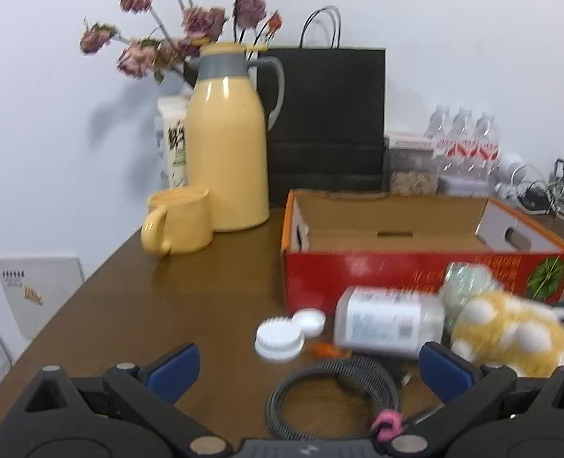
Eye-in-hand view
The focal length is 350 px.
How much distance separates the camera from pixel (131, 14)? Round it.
67 centimeters.
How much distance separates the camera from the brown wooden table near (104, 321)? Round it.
33 centimeters.
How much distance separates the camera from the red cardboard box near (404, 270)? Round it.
30 centimeters.
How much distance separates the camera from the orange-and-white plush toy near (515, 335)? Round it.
17 centimeters.
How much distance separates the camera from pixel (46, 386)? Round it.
7 centimeters.
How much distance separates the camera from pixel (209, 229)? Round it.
51 centimeters.
